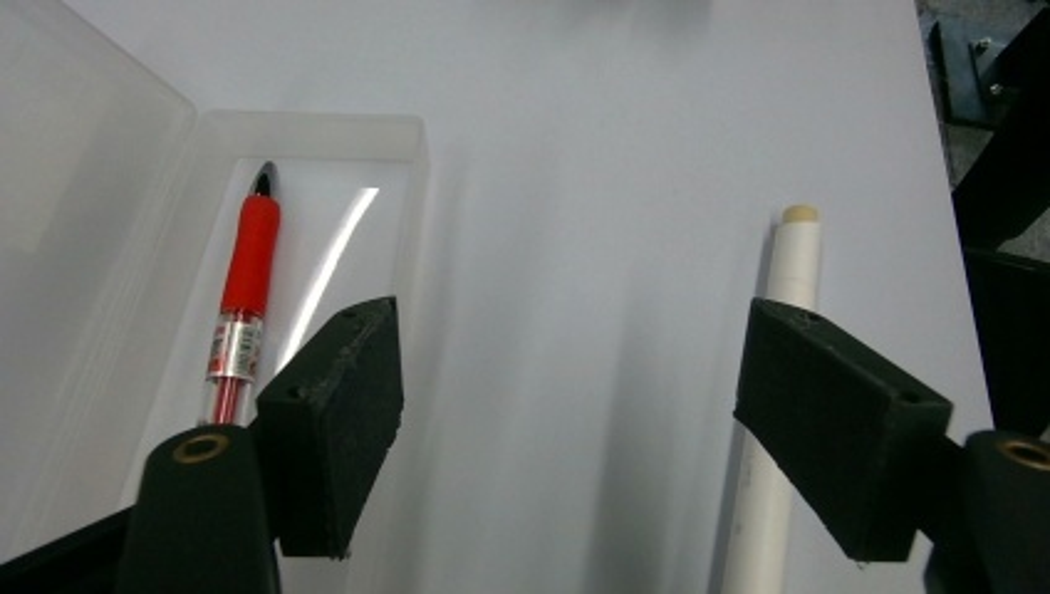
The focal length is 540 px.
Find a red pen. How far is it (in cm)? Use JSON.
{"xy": [241, 308], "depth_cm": 14.7}
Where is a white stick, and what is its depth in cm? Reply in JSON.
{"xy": [756, 550], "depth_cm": 12.8}
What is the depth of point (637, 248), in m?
0.168
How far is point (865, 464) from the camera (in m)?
0.068
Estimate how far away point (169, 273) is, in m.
0.161
